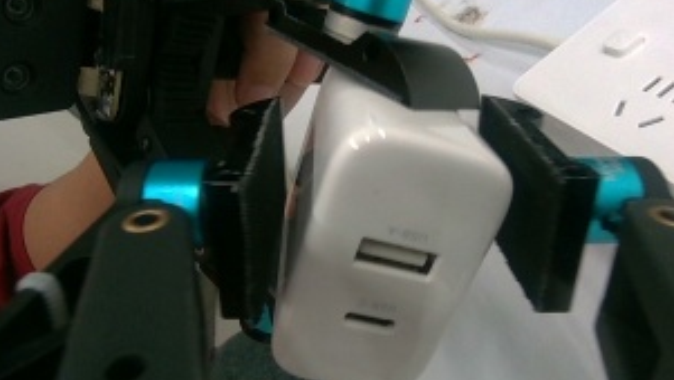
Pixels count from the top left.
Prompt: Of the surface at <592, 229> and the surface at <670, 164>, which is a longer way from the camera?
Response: The surface at <670, 164>

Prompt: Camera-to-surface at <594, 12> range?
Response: 267 mm

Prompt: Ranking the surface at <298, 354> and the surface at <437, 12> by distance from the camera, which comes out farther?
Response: The surface at <437, 12>

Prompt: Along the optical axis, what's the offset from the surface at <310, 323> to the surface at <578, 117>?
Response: 95 mm

